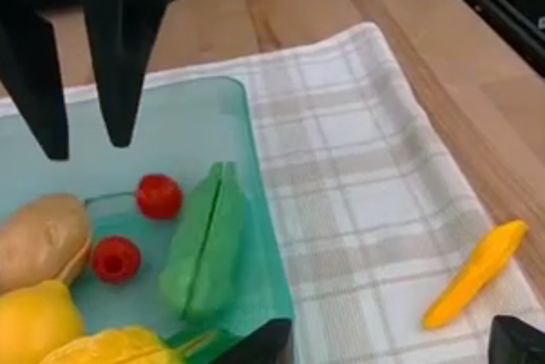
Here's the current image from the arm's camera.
Going from the small red ball at pixel [116, 259] to the red cherry at pixel [160, 194], what are the camera-frame left/right, up/down and forward/back distances?
=> 1.4 cm right / 3.4 cm up / 2.6 cm forward
If the gripper fingers can only open to 7 cm, is the green pod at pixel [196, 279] too wide to fit between them? Reply YES or NO.
=> NO
So if the green pod at pixel [196, 279] were to go to where the small red ball at pixel [116, 259] is, what's that move in the camera's left/right, up/down and forward/back?
=> 4.7 cm left / 0.8 cm up / 3.5 cm forward
Is the small red ball less than 1 cm wide? Reply YES or NO.
=> NO
